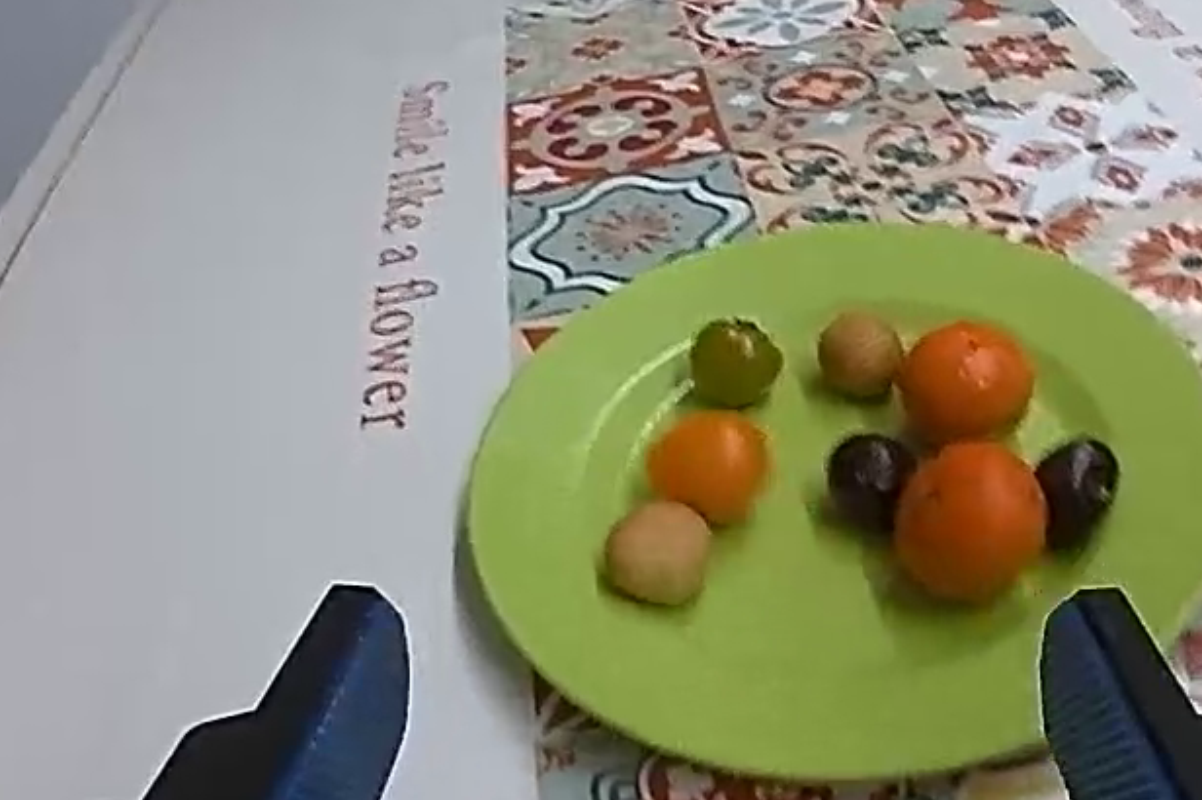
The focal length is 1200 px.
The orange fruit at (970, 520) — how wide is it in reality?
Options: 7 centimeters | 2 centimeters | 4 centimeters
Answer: 4 centimeters
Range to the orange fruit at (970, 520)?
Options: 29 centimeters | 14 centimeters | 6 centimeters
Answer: 29 centimeters
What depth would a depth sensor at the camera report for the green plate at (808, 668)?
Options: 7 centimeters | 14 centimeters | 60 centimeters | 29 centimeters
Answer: 29 centimeters
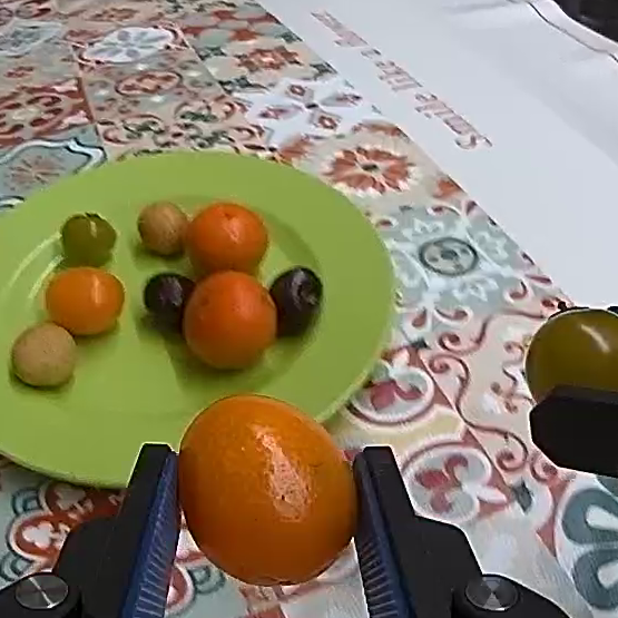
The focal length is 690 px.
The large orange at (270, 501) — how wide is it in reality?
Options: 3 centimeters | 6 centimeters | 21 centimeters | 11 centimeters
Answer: 3 centimeters
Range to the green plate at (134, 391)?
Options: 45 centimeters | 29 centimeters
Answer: 29 centimeters
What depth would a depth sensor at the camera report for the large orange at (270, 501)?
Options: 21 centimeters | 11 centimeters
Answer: 11 centimeters
